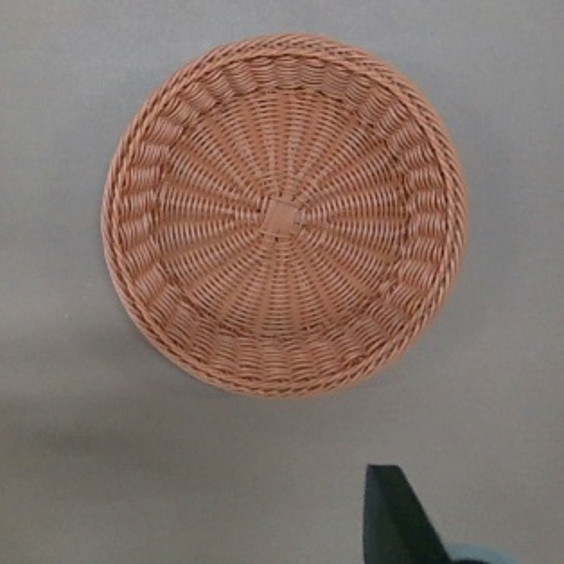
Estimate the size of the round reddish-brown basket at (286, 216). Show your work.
Actual span: about 29.2 cm
Edge pixels: (283, 35), (283, 396)
Span in the image = 396 - 35 = 361 px
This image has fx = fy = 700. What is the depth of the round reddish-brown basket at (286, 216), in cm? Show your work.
Depth = focal length * actual span / span in the image = 700 * 29.2 / 361 = 56.6 cm
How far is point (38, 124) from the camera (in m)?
0.609
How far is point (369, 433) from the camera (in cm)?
64.4
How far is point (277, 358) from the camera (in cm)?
60.3
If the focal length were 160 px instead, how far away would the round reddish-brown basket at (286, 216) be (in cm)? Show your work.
Depth = focal length * actual span / span in the image = 160 * 29.2 / 361 = 12.9 cm
